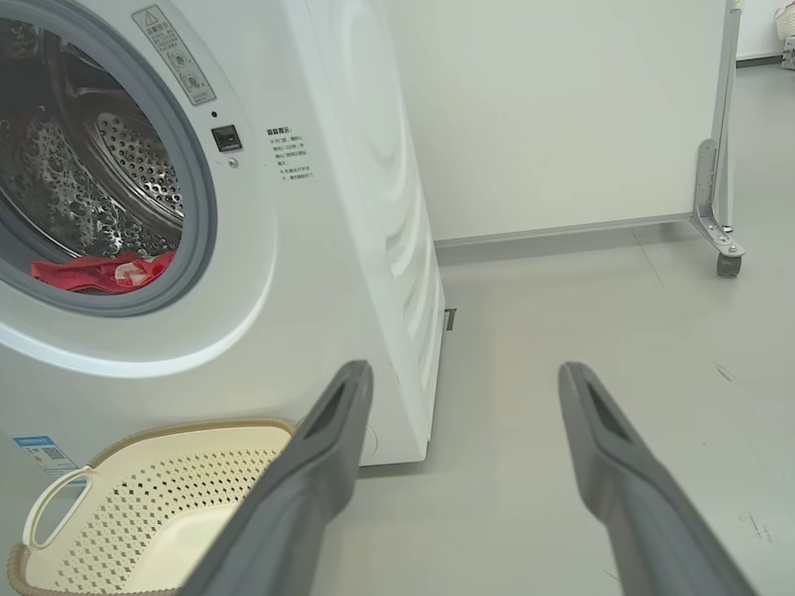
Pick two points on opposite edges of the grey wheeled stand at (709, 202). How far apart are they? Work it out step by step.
True size ≈ 26.4 cm
Edge pixels: (697, 152), (728, 276)
Apparent size = √((728 - 697)² + (276 - 152)²) = 128 px
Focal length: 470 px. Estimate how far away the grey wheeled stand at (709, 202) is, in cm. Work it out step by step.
Depth = focal length · true size / apparent size = 470 · 26.4 / 128 = 96.9 cm
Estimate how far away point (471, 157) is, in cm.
96.6
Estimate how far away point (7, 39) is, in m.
0.47
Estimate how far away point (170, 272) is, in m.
0.50
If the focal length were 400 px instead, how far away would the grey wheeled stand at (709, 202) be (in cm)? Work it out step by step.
Depth = focal length · true size / apparent size = 400 · 26.4 / 128 = 82.5 cm
